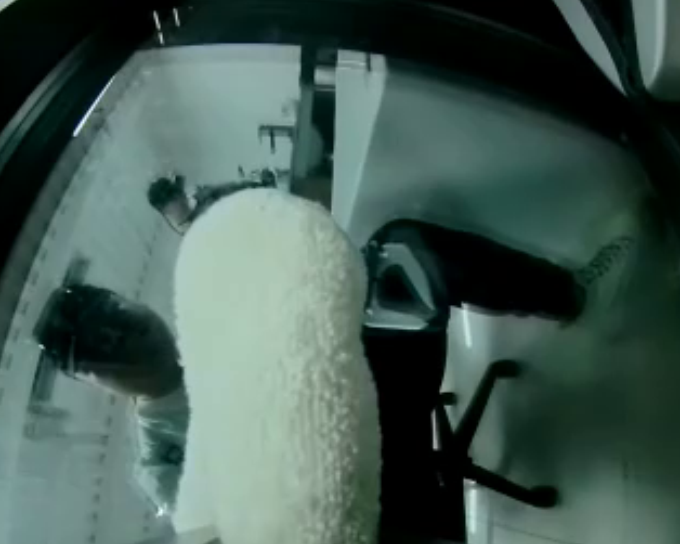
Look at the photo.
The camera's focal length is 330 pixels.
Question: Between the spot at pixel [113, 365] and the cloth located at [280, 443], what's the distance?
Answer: Straight line: 529 millimeters.

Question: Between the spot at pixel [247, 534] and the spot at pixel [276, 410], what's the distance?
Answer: Straight line: 29 millimeters.

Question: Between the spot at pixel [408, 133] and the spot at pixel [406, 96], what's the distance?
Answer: Straight line: 67 millimeters.

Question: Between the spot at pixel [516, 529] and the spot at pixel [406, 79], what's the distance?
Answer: Straight line: 990 millimeters.

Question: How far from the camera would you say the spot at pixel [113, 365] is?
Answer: Maybe 442 millimeters.

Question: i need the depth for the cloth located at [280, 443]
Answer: Approximately 64 millimeters.

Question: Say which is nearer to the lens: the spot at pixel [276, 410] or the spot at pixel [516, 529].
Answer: The spot at pixel [276, 410] is closest.

